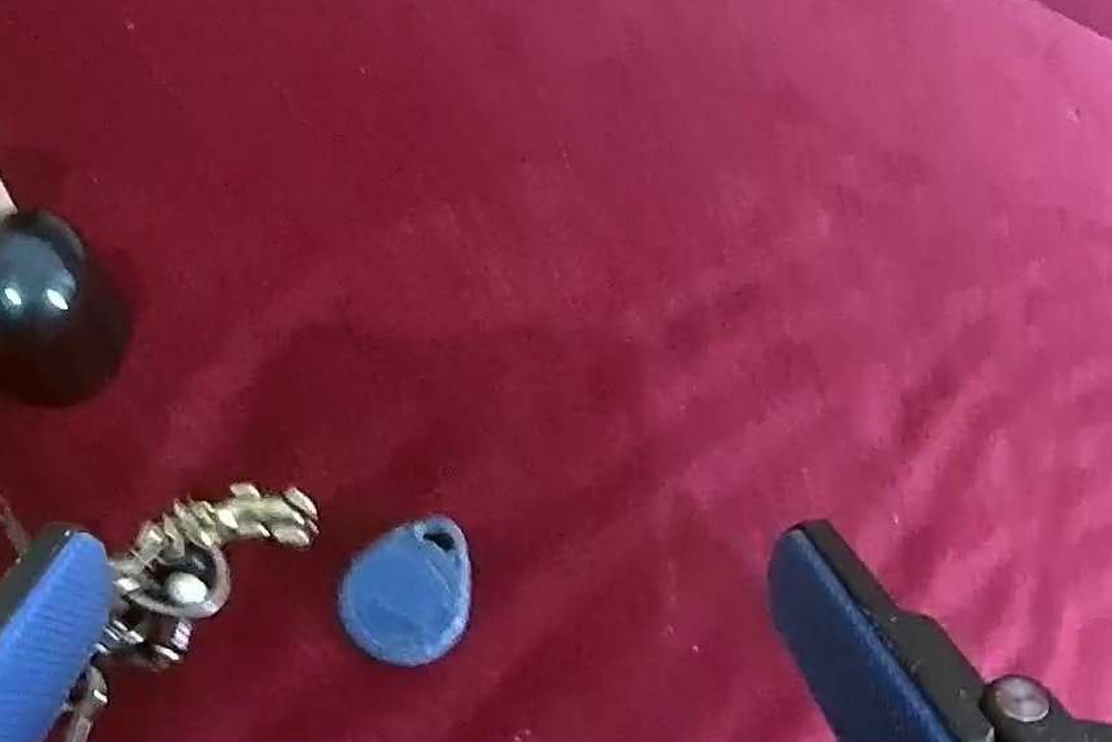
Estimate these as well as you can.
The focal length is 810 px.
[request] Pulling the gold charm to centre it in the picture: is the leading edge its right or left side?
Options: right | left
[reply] right
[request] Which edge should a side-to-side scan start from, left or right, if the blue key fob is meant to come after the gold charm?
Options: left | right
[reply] left
